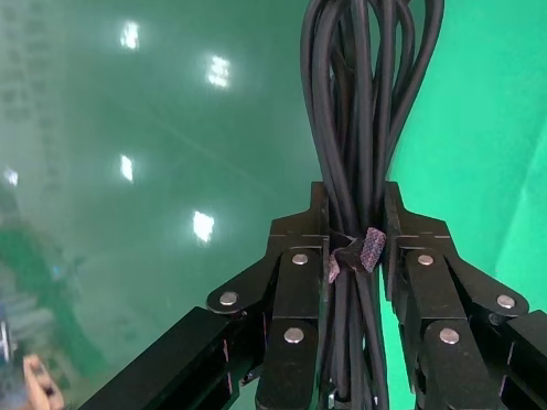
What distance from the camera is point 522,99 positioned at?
1.059 ft

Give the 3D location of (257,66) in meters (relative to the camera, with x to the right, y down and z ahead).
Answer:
(-0.016, -0.145, 0.504)

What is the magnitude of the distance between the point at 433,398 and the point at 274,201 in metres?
0.460

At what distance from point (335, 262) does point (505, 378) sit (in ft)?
0.198

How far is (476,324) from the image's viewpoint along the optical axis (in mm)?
105

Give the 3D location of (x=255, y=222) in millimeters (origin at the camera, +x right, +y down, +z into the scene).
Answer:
(-20, 20, 574)

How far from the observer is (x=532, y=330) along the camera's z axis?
0.311ft

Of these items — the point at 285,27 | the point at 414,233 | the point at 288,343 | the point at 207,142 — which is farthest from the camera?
the point at 207,142

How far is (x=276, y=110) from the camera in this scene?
50.1 cm

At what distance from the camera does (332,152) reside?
14.8 cm

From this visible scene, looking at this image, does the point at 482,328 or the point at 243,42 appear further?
the point at 243,42

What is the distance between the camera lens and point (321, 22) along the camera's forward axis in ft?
0.465

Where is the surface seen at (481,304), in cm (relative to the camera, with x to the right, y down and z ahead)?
(4.7, 2.3, 10.4)

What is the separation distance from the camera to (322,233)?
0.458ft

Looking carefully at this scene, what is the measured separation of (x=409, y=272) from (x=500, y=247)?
11.33 inches

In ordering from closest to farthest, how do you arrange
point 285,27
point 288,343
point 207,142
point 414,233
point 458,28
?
1. point 288,343
2. point 414,233
3. point 458,28
4. point 285,27
5. point 207,142

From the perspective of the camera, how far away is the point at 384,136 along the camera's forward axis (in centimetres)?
14.5

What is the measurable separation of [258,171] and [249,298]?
0.438 m

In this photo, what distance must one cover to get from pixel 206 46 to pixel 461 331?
0.519 meters

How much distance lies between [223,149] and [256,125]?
0.233 ft

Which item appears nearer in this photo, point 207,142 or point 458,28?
point 458,28

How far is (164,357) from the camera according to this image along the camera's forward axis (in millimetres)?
95
